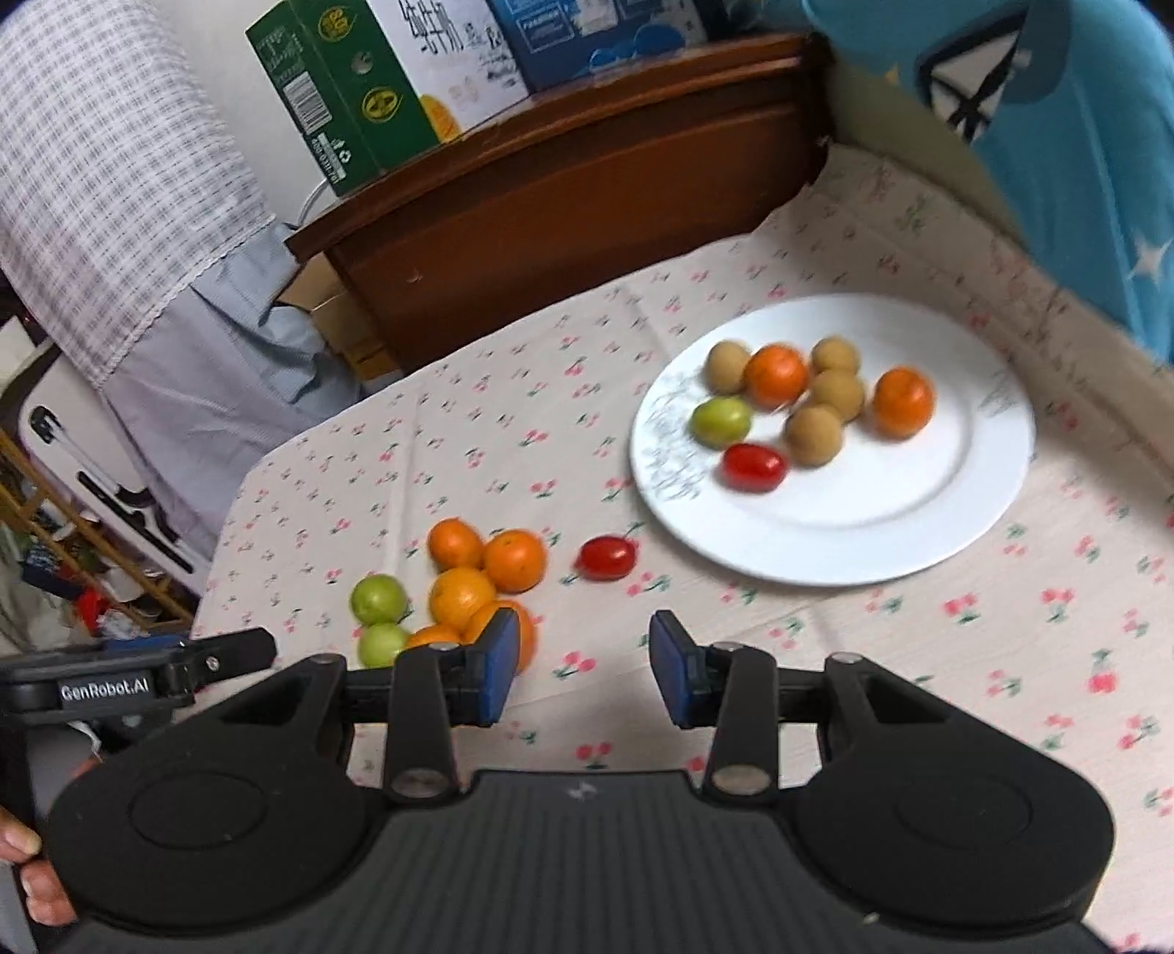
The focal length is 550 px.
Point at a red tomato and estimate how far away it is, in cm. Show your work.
Pixel: (755, 467)
Edge pixels: (750, 492), (757, 444)
Size in the image = √((757 - 750)² + (492 - 444)²) = 49 px
Actual size ≈ 2.1 cm
Distance from the camera = focal length · actual size / size in the image = 550 · 2.1 / 49 = 23.6 cm
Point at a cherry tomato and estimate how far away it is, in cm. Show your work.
Pixel: (604, 558)
Edge pixels: (576, 558), (637, 558)
Size in the image = 637 - 576 = 61 px
Actual size ≈ 2.8 cm
Distance from the camera = focal length · actual size / size in the image = 550 · 2.8 / 61 = 25.2 cm
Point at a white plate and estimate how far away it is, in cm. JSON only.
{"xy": [880, 514], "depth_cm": 20.6}
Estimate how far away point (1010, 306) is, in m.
0.197
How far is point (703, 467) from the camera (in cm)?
25.8
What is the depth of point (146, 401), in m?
0.553
